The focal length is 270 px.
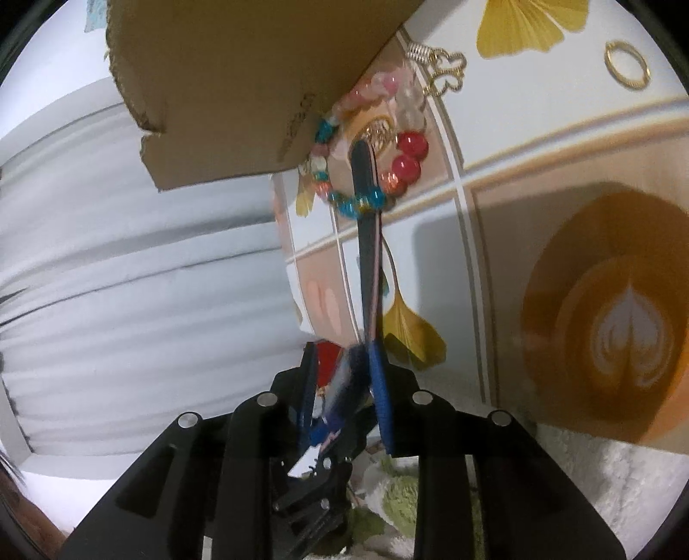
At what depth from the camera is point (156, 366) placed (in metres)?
1.052

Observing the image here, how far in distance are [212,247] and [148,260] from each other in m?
0.337

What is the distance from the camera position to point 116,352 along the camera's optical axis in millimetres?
958

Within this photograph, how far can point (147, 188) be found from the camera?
1035mm

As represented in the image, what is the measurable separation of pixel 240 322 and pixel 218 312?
0.118 metres

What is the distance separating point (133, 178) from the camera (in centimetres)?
100.0

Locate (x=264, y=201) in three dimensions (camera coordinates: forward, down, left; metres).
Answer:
(1.246, -0.426, 0.381)

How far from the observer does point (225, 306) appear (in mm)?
1205

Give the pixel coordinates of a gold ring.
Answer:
(626,64)

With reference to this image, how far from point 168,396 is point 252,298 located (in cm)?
70.8

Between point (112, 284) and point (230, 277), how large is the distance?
644 millimetres

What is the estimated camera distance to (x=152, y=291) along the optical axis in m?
1.039

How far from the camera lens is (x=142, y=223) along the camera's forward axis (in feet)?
3.382

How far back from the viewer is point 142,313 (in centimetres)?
101.9

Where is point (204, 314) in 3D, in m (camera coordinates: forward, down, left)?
(1.160, 0.133, 0.655)
